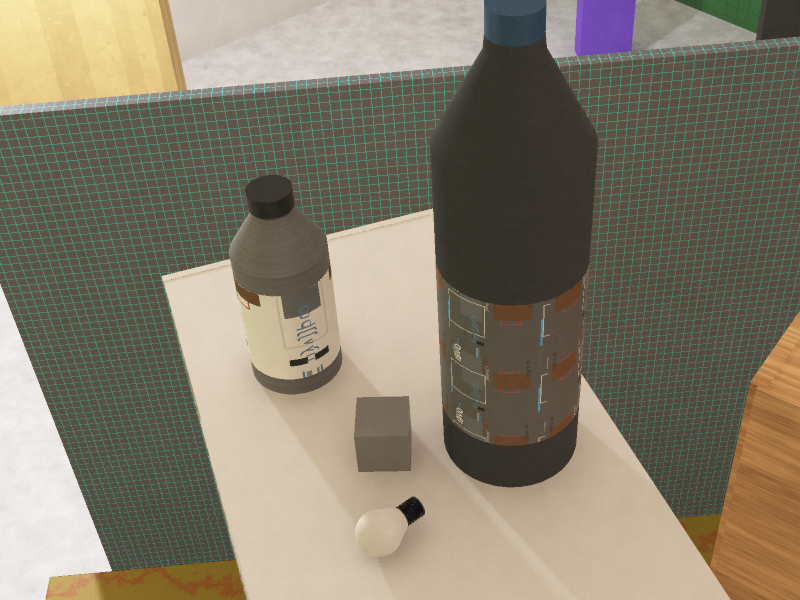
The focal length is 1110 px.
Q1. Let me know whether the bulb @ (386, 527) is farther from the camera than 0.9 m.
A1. No

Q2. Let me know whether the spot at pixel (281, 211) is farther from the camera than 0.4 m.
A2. Yes

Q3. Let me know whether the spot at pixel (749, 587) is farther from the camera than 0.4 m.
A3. Yes

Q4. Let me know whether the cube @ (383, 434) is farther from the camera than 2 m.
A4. No

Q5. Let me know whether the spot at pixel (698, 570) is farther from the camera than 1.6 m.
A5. No

